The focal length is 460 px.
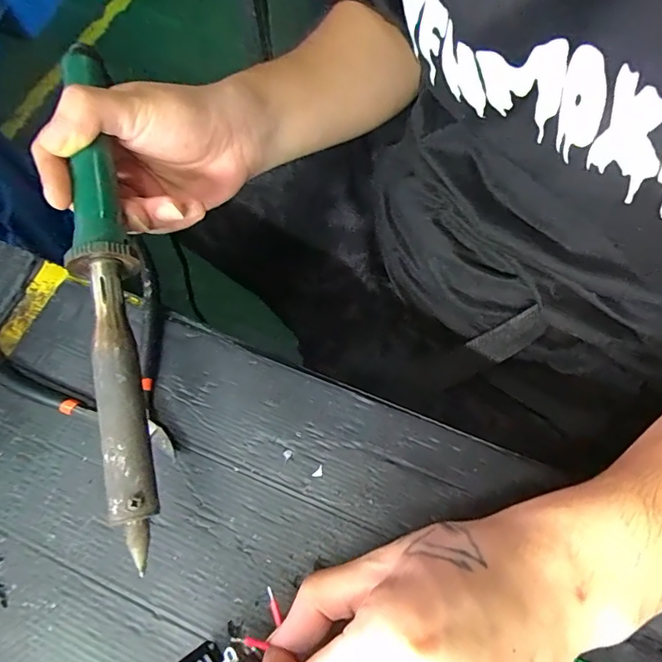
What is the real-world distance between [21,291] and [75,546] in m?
0.171

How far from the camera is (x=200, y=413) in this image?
278 millimetres

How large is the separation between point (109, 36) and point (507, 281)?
1.587m

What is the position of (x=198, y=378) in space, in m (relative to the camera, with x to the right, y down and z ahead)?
(-0.082, 0.030, 0.287)

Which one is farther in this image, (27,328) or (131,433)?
(27,328)

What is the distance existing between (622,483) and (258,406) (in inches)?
7.36

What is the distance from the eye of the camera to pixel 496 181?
0.314 m

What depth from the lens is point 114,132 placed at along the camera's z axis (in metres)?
0.244

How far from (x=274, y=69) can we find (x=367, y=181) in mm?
160

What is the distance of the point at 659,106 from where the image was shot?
0.581 feet

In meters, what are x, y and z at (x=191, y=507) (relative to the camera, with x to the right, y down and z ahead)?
(-0.078, 0.098, 0.259)

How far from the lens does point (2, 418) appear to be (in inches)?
11.11

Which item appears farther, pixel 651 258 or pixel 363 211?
pixel 363 211

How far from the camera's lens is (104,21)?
1.372 metres

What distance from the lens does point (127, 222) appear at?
0.243m

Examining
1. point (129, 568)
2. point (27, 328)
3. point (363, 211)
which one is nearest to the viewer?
point (129, 568)

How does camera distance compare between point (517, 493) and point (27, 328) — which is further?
point (27, 328)

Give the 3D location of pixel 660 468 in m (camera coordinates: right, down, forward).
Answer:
(0.143, 0.060, 0.202)

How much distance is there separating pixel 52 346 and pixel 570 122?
0.324m

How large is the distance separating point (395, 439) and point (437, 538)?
80 millimetres

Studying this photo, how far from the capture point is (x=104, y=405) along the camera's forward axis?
0.204m

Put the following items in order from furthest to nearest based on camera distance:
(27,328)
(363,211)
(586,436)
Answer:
(363,211)
(586,436)
(27,328)

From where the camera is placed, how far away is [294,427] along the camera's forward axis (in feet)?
0.896
